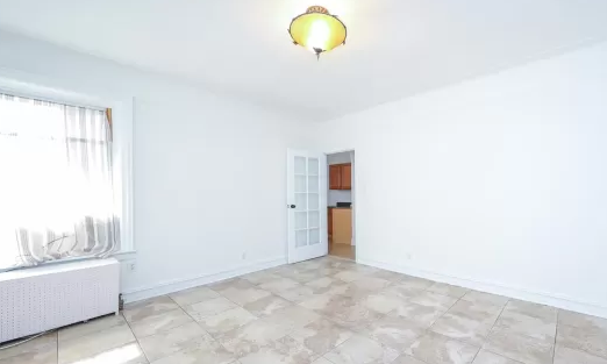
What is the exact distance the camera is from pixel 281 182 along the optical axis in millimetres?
4961

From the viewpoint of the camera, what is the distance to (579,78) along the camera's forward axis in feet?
7.67

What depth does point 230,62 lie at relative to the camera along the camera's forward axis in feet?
10.6

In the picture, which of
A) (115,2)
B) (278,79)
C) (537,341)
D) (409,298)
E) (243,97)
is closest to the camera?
(537,341)

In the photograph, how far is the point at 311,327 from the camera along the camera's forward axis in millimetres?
2513

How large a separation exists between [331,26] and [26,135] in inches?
125

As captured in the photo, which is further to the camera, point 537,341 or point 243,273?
point 243,273

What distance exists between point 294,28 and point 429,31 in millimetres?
1251

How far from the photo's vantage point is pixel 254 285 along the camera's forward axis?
3.83 m

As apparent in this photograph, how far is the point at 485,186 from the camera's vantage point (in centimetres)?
303

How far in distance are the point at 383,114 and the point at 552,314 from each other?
342 cm

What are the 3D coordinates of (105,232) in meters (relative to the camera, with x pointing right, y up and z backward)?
(-2.16, -0.58, -3.40)

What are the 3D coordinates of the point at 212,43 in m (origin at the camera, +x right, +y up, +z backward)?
(-0.83, 1.35, -2.85)

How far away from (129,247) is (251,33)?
2.81m

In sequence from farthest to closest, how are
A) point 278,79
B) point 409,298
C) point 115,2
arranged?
1. point 278,79
2. point 409,298
3. point 115,2

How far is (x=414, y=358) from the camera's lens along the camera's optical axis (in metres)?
1.87

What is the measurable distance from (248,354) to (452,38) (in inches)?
132

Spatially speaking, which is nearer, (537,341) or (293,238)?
(537,341)

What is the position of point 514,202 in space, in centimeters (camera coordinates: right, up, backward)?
(255, -25, -277)

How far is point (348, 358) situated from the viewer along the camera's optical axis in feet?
6.45

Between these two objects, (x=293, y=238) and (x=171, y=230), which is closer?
(x=171, y=230)

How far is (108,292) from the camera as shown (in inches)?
122

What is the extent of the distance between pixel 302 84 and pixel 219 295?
117 inches
